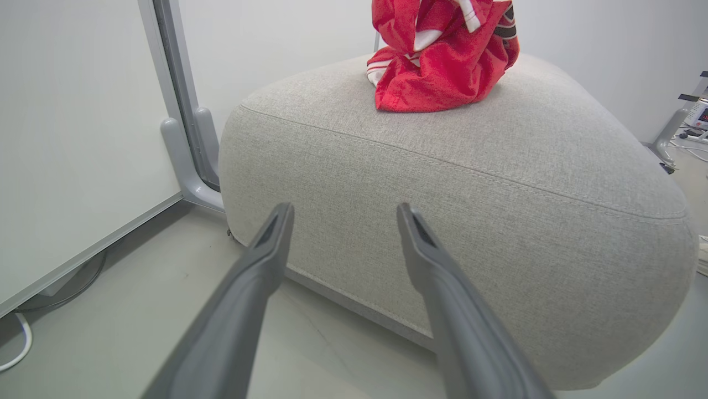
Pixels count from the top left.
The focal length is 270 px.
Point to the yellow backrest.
I don't see a yellow backrest.

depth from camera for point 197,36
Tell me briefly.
53.0 cm from the camera.

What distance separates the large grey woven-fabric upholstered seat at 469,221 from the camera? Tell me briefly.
Roughly 24.6 cm.

